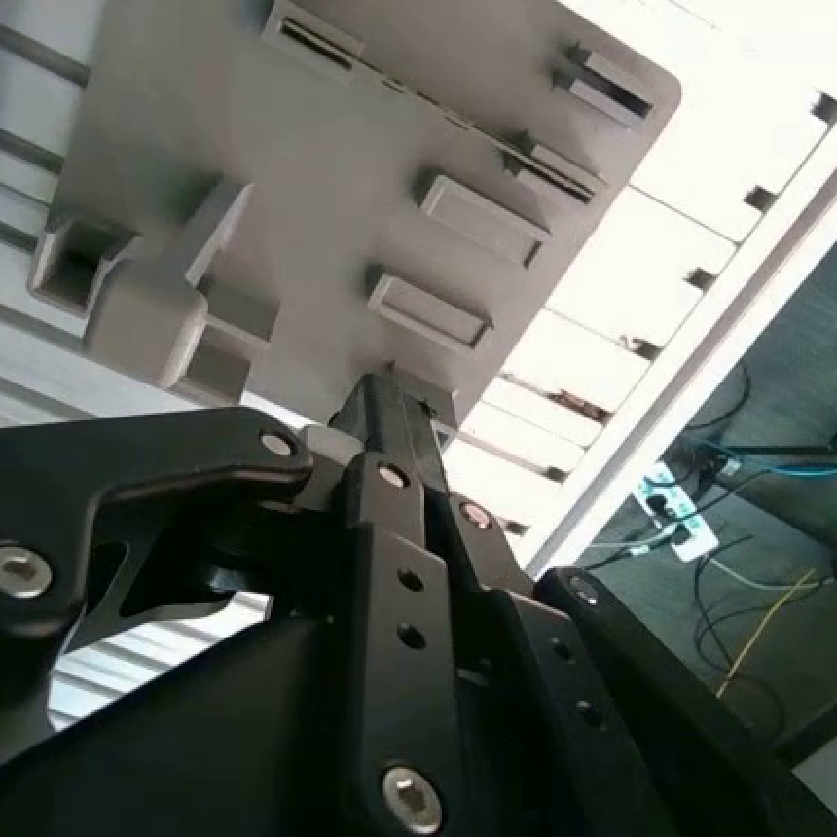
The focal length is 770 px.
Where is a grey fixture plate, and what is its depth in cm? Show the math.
Pixel: (199, 98)
Opposite edges: (55, 210), (604, 210)
Apparent size = 604 - 55 = 549 px
Actual size: about 23.9 cm
Distance = focal length * actual size / apparent size = 770 * 23.9 / 549 = 33.5 cm
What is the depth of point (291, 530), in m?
0.114
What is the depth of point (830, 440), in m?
1.297
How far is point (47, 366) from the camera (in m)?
0.388
